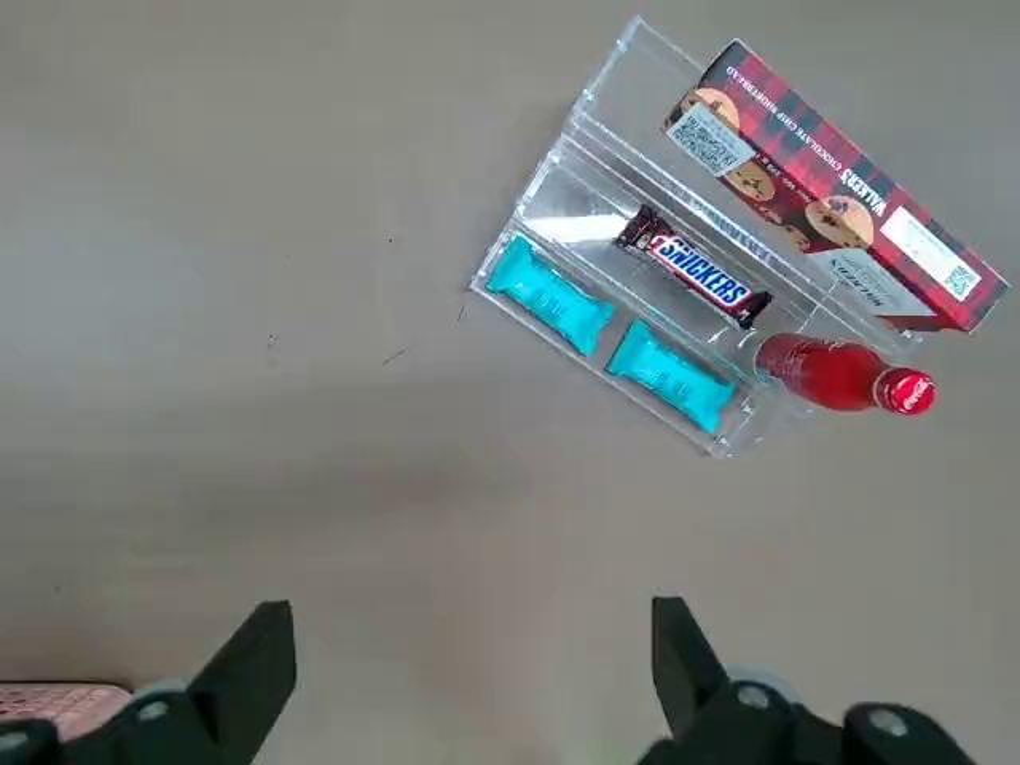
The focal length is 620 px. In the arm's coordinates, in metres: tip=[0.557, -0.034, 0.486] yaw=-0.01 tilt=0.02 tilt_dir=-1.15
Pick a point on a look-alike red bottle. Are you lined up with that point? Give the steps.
Look-alike red bottle: pixel (845, 381)
Spot straight below the gripper: (502, 378)
Error right in the image: about 0.238 m
Error up in the image: about 0.020 m
Image right, in the arm's axes = (cos(yaw), sin(yaw)) = (cos(-0.01), sin(-0.01)) = (1.000, -0.010)
Image up, in the arm's axes = (-sin(yaw), cos(yaw)) = (0.010, 1.000)
Move = error right * image right + error up * image up = 0.238 * (1.000, -0.010) + 0.020 * (0.010, 1.000) = (0.238, 0.018) m
New position = tip + move = (0.557, -0.034) + (0.238, 0.018) = (0.795, -0.016) m
Distance to move = sqrt(0.238^2 + 0.018^2) = 0.239 m
Lined up (within 0.02 m)? 0.239 >= 0.02, so no
